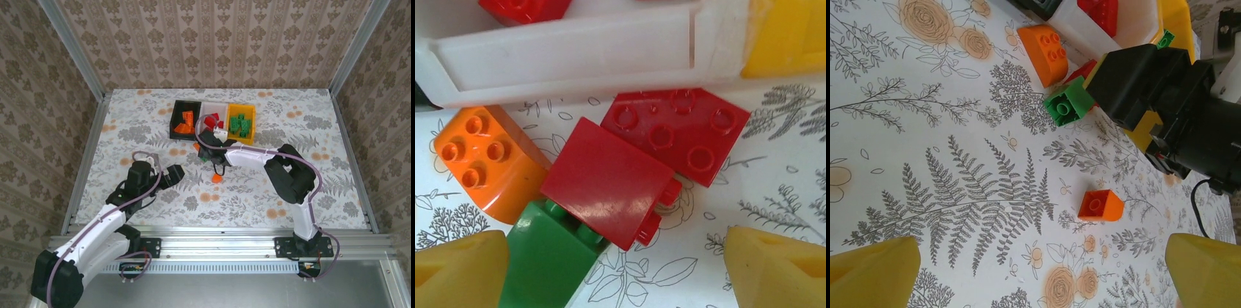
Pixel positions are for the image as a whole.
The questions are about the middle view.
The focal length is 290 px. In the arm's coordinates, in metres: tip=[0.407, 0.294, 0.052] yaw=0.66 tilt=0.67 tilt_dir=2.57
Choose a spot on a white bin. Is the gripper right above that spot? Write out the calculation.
White bin: pixel (566, 53)
Where the gripper would land: (618, 241)
Error right in the image ≈ -0.014 m
Error up in the image ≈ 0.064 m
Image right, in the arm's axes = (cos(yaw), sin(yaw)) = (cos(0.66), sin(0.66)) = (0.790, 0.613)
Image up, in the arm's axes = (-sin(yaw), cos(yaw)) = (-0.613, 0.790)
Move = error right × image right + error up × image up = -0.014 × (0.790, 0.613) + 0.064 × (-0.613, 0.790) = (-0.050, 0.042) m
Goal = tip + move = (0.407, 0.294) + (-0.050, 0.042) = (0.357, 0.336) m
Distance to move = √((-0.050)² + 0.042²) = 0.065 m
Lined up (within 0.02 m)? 0.065 ≥ 0.02, so no
